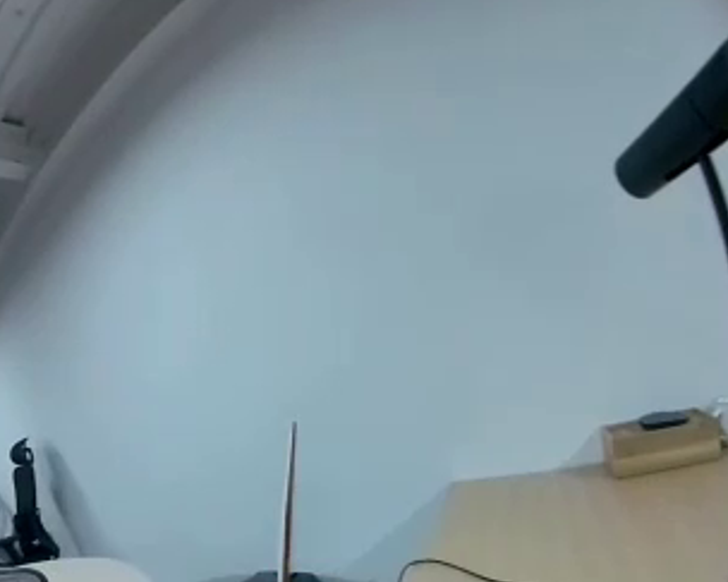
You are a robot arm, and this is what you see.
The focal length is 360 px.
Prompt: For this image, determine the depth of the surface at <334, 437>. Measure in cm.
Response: 94.7

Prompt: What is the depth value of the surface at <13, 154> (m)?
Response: 1.470

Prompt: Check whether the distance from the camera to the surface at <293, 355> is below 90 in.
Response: Yes

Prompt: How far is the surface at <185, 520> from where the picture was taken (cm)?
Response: 113.4

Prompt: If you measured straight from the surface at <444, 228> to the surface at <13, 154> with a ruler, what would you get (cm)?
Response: 222.7

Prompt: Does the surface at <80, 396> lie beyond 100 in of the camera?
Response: No

